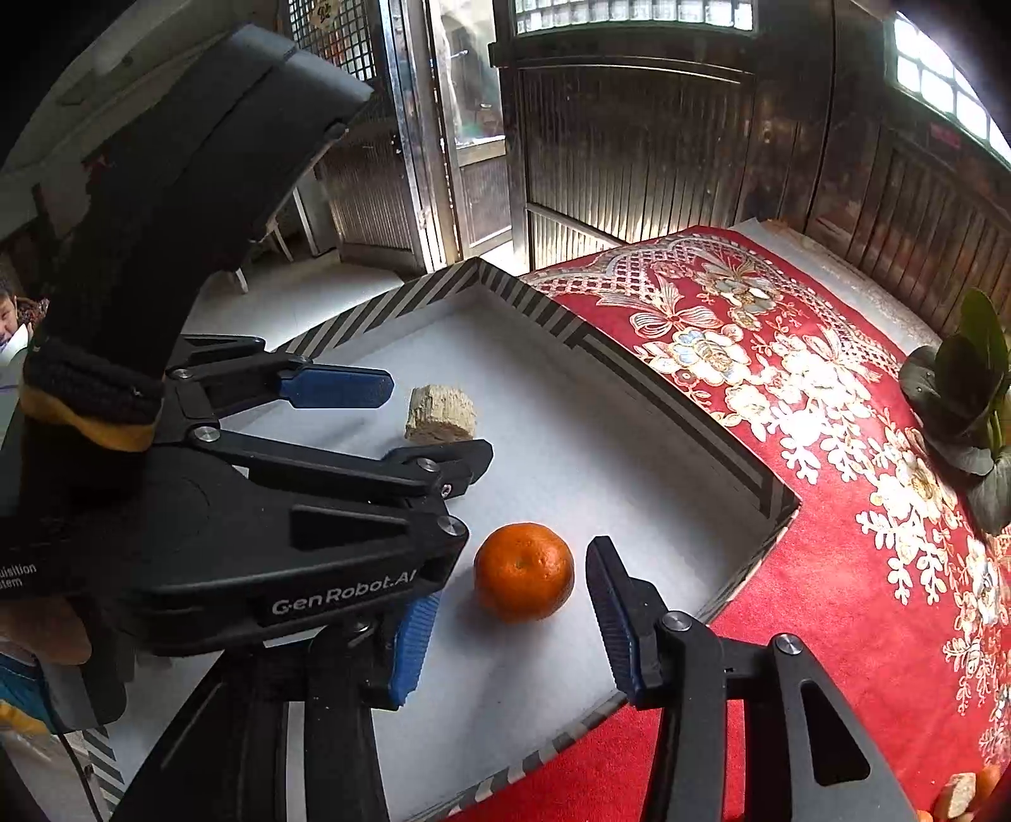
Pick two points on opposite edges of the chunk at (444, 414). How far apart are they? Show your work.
Physical size ≈ 2.9 cm
Edges: (407, 414), (476, 414)
Apparent size = 476 - 407 = 69 px
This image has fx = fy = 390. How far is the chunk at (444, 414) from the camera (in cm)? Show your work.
Depth = focal length * physical size / apparent size = 390 * 2.9 / 69 = 16.4 cm
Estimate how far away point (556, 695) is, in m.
0.115
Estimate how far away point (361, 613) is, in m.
0.075
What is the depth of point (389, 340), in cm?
22.9
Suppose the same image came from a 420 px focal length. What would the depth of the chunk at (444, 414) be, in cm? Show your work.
Depth = focal length * physical size / apparent size = 420 * 2.9 / 69 = 17.7 cm
